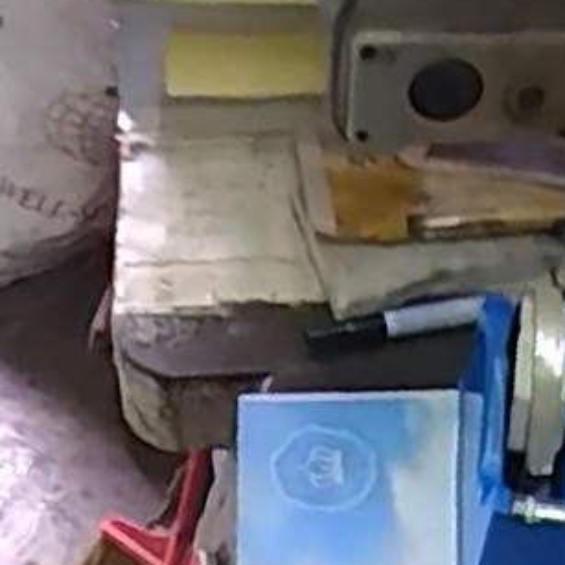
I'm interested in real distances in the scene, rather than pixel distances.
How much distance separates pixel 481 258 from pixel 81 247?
1.359 metres

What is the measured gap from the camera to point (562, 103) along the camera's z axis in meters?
0.633

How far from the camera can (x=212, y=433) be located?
70.8 centimetres

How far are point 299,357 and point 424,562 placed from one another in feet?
0.493

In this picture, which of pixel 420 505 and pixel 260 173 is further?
pixel 260 173

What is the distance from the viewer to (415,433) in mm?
649

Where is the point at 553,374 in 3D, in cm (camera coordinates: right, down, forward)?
(12.3, 4.2, 54.8)

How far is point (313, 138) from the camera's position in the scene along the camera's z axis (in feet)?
2.718

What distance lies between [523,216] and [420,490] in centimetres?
21.3

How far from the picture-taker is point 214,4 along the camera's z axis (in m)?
0.785

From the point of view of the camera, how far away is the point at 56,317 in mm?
2054

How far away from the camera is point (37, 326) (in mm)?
2053

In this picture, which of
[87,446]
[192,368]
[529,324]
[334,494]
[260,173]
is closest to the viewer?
[529,324]

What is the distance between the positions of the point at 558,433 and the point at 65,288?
1.572m

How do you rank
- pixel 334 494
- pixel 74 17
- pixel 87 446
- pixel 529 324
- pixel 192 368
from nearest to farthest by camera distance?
pixel 529 324
pixel 334 494
pixel 192 368
pixel 74 17
pixel 87 446

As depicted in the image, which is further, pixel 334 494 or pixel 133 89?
pixel 133 89

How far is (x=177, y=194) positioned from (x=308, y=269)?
0.379ft

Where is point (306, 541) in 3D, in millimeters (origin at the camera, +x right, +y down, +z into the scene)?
(12, 127, 605)

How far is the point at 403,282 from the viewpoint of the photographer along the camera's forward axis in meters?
0.716

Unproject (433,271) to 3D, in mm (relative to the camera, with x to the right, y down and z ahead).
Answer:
(89, -6, 721)

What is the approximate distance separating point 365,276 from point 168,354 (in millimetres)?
123

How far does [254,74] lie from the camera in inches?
31.16
